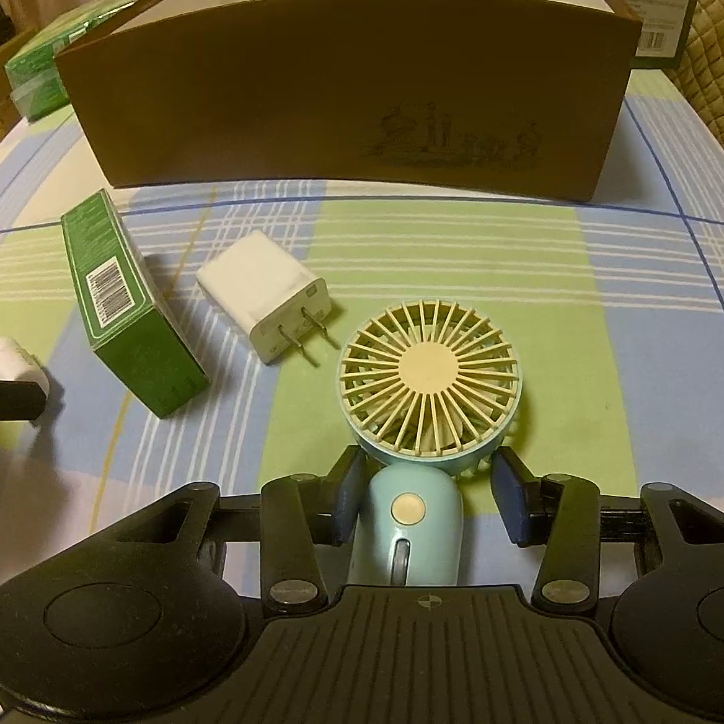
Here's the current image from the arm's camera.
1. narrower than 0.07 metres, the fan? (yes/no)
yes
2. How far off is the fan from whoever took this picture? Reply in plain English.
Estimated at 0.138 metres.
